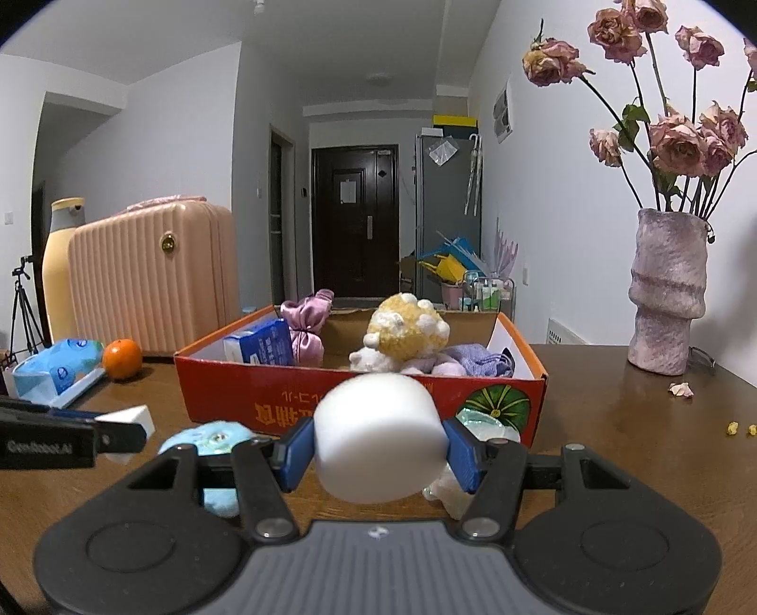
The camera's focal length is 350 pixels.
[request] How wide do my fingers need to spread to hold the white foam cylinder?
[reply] 4.7 cm.
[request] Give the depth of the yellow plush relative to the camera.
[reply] 29.7 cm.
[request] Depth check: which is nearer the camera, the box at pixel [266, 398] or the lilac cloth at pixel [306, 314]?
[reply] The box.
